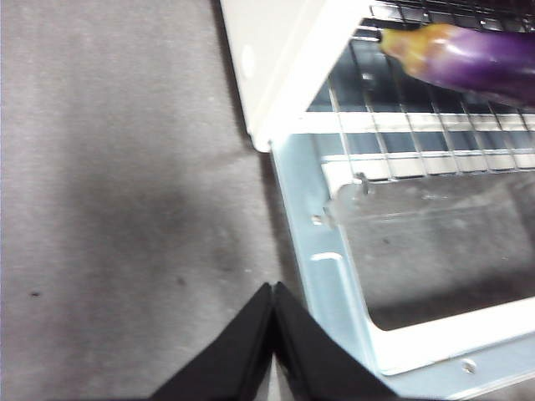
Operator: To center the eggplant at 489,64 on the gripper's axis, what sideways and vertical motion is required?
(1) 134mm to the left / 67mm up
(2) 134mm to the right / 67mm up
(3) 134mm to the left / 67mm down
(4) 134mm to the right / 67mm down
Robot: 2
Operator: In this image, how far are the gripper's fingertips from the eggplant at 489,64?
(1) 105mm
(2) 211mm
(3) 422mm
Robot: 2
